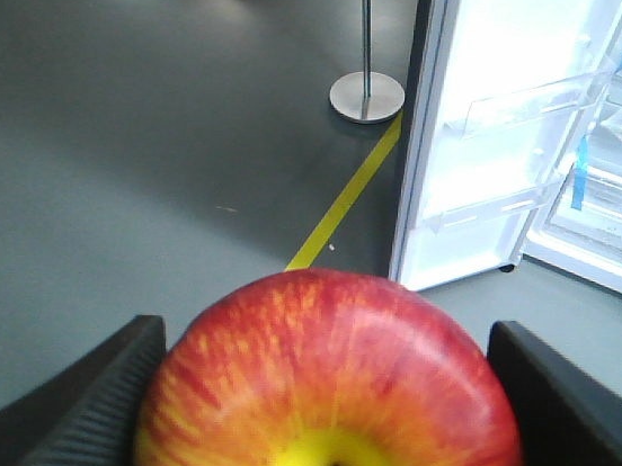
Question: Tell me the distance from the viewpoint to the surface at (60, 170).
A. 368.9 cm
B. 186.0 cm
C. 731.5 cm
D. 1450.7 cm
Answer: B. 186.0 cm

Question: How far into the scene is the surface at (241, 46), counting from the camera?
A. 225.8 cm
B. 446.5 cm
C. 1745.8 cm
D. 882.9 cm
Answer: A. 225.8 cm

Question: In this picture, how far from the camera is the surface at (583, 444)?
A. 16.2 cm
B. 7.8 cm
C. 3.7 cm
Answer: B. 7.8 cm

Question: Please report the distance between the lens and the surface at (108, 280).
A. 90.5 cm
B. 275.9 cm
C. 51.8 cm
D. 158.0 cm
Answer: D. 158.0 cm

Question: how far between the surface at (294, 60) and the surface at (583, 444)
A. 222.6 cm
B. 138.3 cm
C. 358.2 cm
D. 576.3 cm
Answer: A. 222.6 cm

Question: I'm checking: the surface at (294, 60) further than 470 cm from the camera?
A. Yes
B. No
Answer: B. No

